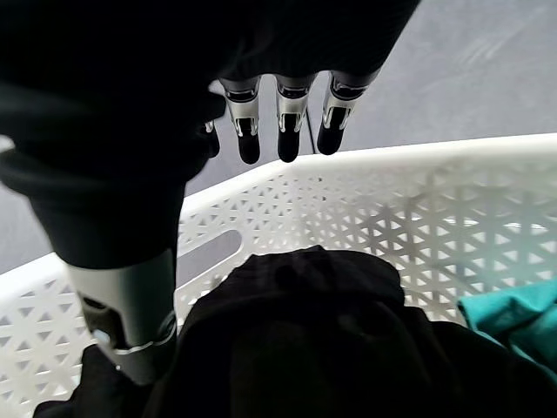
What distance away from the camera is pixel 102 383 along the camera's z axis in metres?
0.100

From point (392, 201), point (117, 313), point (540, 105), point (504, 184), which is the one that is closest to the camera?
point (117, 313)

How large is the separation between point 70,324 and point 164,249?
0.155 meters

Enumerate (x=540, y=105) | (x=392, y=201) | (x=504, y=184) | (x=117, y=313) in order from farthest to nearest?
1. (x=540, y=105)
2. (x=392, y=201)
3. (x=504, y=184)
4. (x=117, y=313)

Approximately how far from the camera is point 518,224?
146 mm

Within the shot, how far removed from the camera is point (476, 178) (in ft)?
0.496

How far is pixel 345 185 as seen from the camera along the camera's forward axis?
23.1cm

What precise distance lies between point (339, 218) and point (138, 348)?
8.23 inches

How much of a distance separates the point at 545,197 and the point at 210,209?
213mm

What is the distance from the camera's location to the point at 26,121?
4.2 cm

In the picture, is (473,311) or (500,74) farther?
(500,74)

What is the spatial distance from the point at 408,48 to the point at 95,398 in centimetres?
48.7

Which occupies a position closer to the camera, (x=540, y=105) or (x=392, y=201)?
(x=392, y=201)

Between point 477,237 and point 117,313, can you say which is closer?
point 117,313

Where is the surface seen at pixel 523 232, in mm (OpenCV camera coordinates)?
(138, 6, 146)

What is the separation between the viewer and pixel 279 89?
0.129 meters

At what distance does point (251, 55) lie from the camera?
0.201 feet

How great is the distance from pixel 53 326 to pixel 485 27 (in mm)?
510

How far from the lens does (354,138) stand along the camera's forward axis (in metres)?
0.474

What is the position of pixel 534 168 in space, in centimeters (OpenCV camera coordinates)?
(12.9, -2.5, 13.1)

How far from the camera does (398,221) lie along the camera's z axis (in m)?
0.209

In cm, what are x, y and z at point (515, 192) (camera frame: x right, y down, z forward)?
(12.9, -1.5, 14.1)

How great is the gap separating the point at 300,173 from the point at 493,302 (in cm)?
16.9
